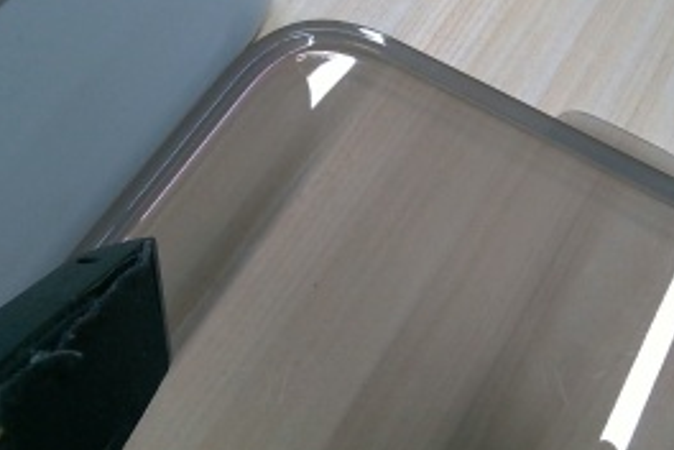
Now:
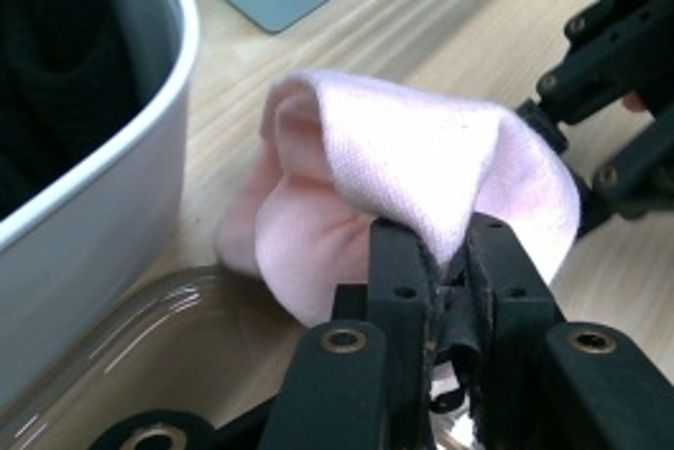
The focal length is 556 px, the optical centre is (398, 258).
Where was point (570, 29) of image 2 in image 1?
out of view
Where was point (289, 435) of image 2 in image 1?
on the gripper
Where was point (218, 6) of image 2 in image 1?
out of view
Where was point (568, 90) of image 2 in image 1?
out of view
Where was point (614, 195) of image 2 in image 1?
out of view
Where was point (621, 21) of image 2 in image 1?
out of view
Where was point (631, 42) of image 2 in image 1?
out of view
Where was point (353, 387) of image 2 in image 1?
on the gripper
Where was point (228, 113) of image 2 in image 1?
out of view
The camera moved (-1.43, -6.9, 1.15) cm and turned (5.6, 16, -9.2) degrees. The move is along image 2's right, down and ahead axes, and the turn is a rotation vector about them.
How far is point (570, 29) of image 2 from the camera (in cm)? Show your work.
In image 1: out of view, so can't triangulate
Depth by eye ≈ 19.0 cm
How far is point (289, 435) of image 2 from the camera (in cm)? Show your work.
In image 1: it moves with the camera, so can't triangulate
Depth by eye ≈ 5.6 cm
